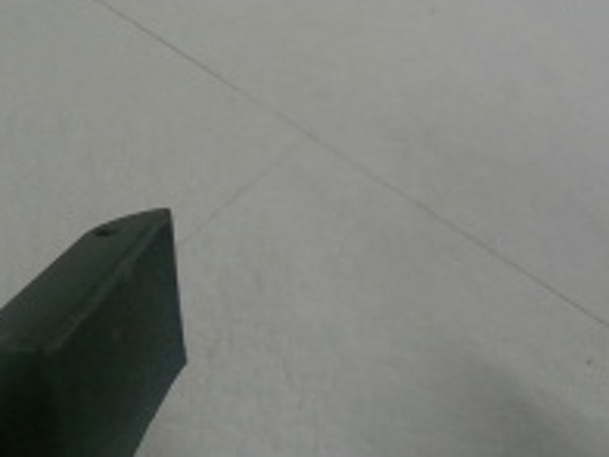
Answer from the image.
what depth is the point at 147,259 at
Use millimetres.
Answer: It's roughly 90 mm from the lens.
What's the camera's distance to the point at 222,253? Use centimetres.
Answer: About 15.9 cm.
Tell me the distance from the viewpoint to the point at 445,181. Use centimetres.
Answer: Roughly 16.5 cm from the viewpoint.
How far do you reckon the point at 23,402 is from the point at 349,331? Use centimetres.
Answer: I'd say 8.5 cm.
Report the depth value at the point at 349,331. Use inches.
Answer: Around 5.7 in.
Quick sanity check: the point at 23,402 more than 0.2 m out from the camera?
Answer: No.
